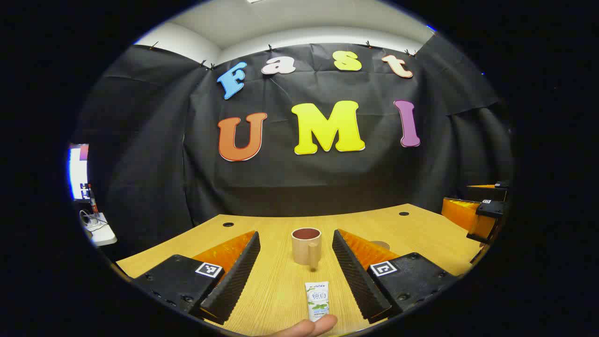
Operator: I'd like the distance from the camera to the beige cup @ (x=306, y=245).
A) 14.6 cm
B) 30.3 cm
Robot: B)
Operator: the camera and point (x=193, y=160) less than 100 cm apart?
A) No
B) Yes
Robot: B)
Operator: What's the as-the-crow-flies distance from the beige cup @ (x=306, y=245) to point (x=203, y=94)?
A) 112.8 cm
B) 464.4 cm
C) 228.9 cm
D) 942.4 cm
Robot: A)
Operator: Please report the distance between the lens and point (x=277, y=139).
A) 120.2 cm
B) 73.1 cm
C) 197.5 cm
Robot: B)
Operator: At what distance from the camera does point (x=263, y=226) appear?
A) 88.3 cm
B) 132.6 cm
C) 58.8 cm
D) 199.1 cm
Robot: C)
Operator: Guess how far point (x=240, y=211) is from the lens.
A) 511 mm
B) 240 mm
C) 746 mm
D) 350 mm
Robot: C)
